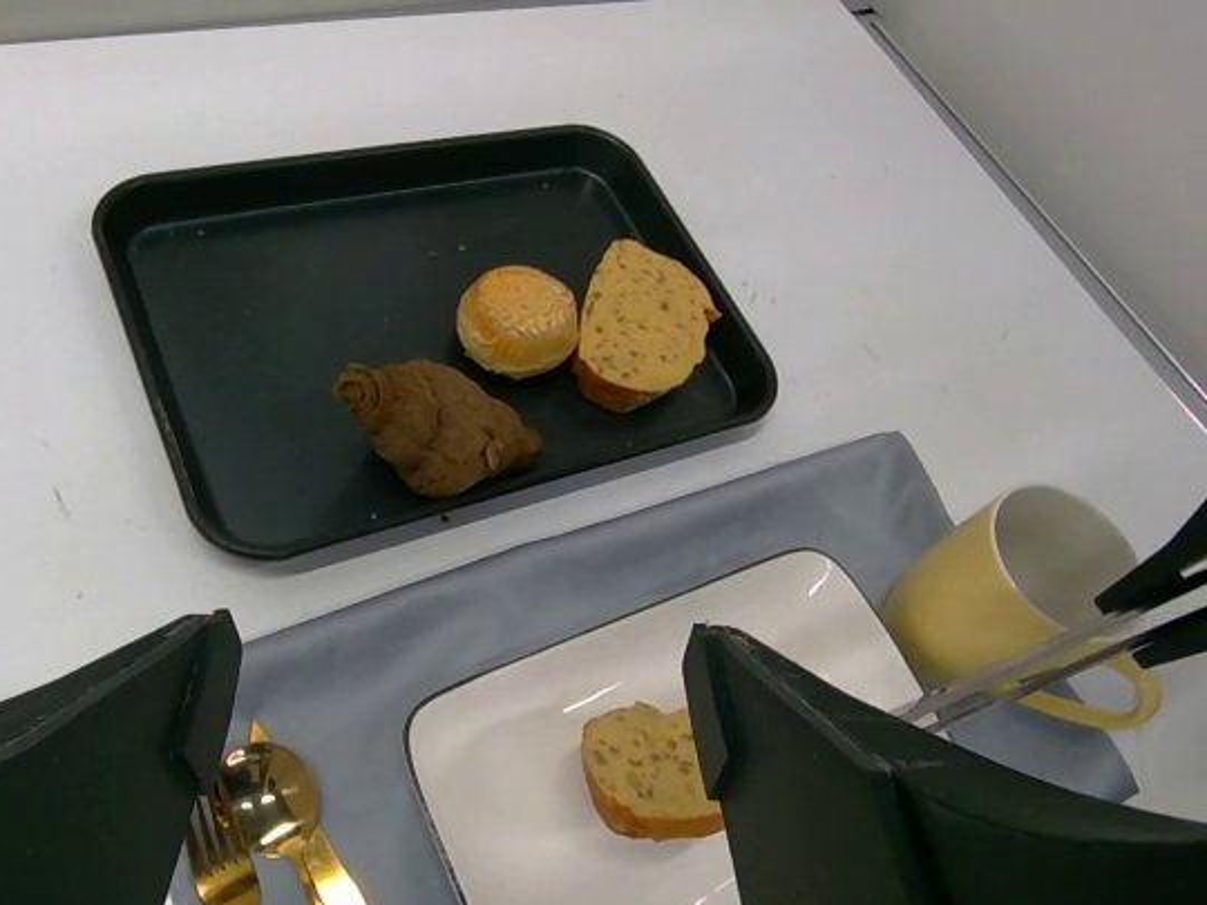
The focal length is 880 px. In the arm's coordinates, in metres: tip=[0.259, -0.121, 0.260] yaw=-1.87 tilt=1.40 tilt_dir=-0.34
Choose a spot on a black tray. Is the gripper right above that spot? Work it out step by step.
Black tray: at (271, 273)
Where the gripper would land: (336, 871)
Gap right in the picture ≈ -0.066 m
Gap up in the picture ≈ 0.315 m
Picture right, in the arm's axes = (cos(yaw), sin(yaw)) = (cos(-1.87), sin(-1.87)) = (-0.295, -0.956)
Picture up, in the arm's axes = (-sin(yaw), cos(yaw)) = (0.956, -0.295)
Move = gap right * picture right + gap up * picture up = -0.066 * (-0.295, -0.956) + 0.315 * (0.956, -0.295) = (0.321, -0.030) m
Target = tip + move = (0.259, -0.121) + (0.321, -0.030) = (0.580, -0.151) m
Distance to move = sqrt(0.321^2 + (-0.030)^2) = 0.322 m
Lined up (within 0.02 m)? 0.322 >= 0.02, so no
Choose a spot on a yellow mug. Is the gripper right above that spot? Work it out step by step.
Yellow mug: at (991, 597)
Where the gripper would land: (336, 871)
Gap right in the picture ≈ 0.274 m
Gap up in the picture ≈ 0.115 m
Picture right, in the arm's axes = (cos(yaw), sin(yaw)) = (cos(-1.87), sin(-1.87)) = (-0.295, -0.956)
Picture up, in the arm's axes = (-sin(yaw), cos(yaw)) = (0.956, -0.295)
Move = gap right * picture right + gap up * picture up = 0.274 * (-0.295, -0.956) + 0.115 * (0.956, -0.295) = (0.029, -0.296) m
Target = tip + move = (0.259, -0.121) + (0.029, -0.296) = (0.288, -0.417) m
Distance to move = sqrt(0.029^2 + (-0.296)^2) = 0.297 m
Lined up (within 0.02 m)? 0.297 >= 0.02, so no
